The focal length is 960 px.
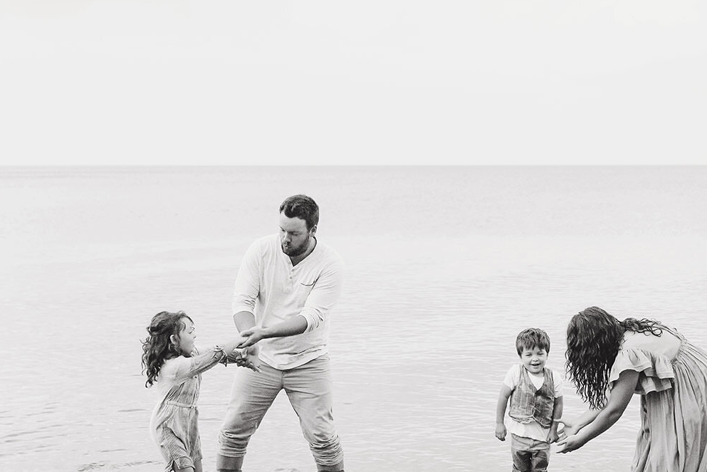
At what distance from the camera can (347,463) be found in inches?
320

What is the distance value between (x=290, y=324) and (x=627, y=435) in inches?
152

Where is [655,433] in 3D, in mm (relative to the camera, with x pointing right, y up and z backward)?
(2014, -1331, -6215)

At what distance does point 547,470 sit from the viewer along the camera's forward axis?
7.33m

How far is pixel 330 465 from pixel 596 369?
7.98 ft

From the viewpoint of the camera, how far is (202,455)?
791 centimetres

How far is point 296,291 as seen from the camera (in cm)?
677

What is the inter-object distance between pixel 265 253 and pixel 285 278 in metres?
0.23

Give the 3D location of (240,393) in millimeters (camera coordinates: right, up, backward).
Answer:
(-804, -1143, -7038)

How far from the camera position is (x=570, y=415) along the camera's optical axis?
962cm

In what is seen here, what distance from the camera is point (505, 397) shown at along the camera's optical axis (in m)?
6.75

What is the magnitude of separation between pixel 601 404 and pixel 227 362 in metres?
2.55

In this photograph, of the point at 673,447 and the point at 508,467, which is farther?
the point at 508,467

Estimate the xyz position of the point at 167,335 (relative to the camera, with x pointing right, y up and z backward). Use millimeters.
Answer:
(-1241, -683, -6665)

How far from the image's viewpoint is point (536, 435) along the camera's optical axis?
22.4 ft

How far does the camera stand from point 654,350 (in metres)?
5.93

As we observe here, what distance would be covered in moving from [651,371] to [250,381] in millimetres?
2835

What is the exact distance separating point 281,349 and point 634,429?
3910 millimetres

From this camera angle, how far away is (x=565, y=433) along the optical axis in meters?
6.64

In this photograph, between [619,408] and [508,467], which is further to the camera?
[508,467]
